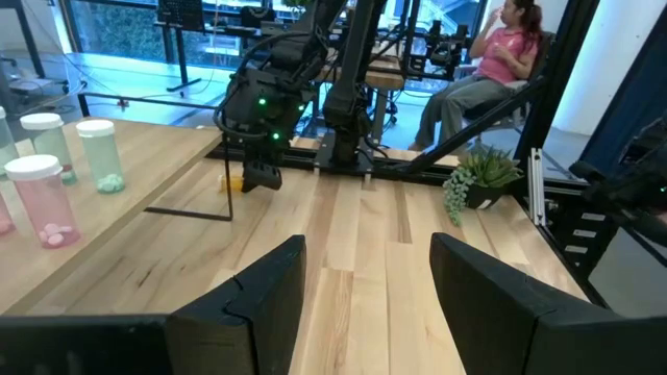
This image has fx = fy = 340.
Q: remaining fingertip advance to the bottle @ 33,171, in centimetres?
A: about 11.3 cm
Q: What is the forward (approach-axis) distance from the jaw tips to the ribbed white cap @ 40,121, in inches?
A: about 7.9 in
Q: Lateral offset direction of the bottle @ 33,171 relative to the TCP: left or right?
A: left
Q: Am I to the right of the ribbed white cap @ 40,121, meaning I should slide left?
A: yes
